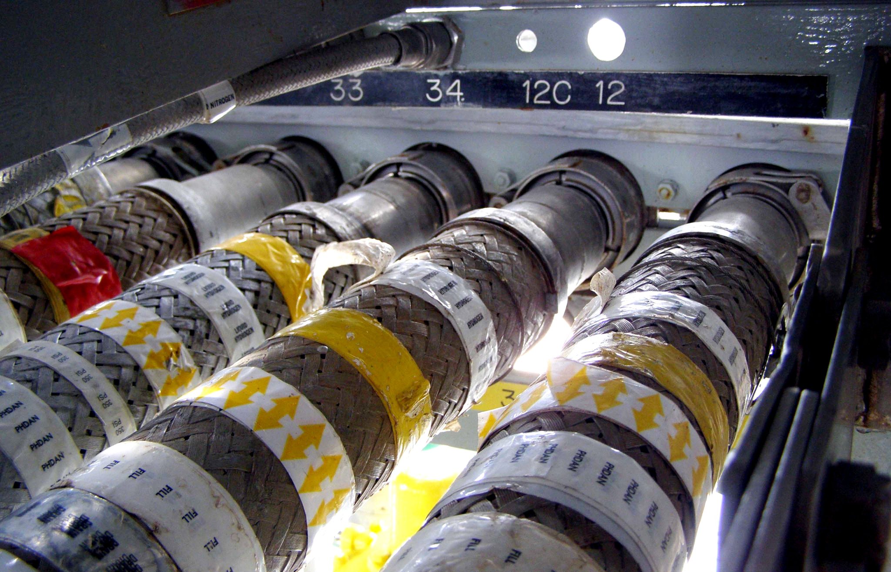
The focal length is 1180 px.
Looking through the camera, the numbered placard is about 1126 millimetres away.
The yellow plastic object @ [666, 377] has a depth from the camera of 797 millimetres.
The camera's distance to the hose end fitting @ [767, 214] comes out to 1029 millimetres.
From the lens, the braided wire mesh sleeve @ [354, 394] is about 818 millimetres away.
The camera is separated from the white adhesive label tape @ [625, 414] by 769 millimetres.
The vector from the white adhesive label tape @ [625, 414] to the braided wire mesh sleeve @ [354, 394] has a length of 188 millimetres.
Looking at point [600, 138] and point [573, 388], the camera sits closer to point [573, 388].
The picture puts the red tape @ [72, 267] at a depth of 1016 millimetres.
